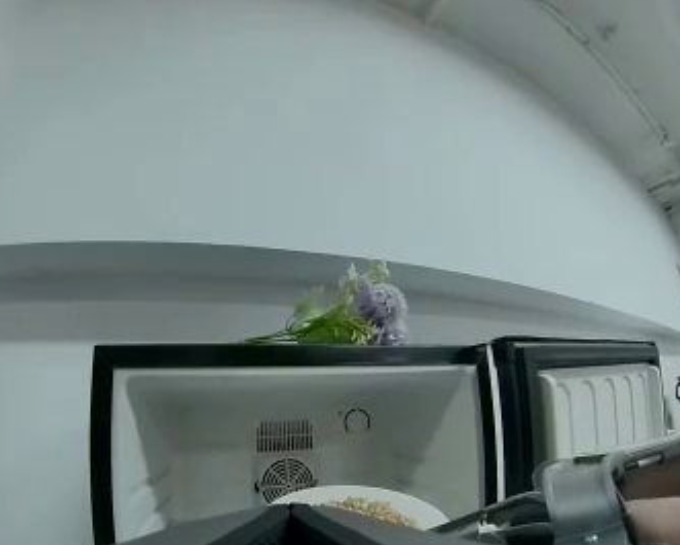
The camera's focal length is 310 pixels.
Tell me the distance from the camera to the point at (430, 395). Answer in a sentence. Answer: The depth at the point at (430, 395) is 14.4 in.
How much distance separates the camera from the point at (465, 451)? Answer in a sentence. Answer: From the viewpoint of this photo, the point at (465, 451) is 12.1 in away.
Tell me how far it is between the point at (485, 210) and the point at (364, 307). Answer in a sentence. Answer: A straight line from the point at (485, 210) to the point at (364, 307) would be 27.4 in long.
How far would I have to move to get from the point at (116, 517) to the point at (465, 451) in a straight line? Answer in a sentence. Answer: The segment joining the point at (116, 517) and the point at (465, 451) has a length of 14.3 in.
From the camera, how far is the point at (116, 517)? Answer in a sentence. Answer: Seen from the camera, the point at (116, 517) lies at a depth of 6.2 in.
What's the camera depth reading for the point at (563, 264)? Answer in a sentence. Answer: The picture puts the point at (563, 264) at a depth of 40.2 in.
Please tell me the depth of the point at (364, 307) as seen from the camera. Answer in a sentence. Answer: The point at (364, 307) is at a depth of 13.7 in.
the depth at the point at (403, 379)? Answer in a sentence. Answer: Looking through the camera, the point at (403, 379) is about 12.4 in away.
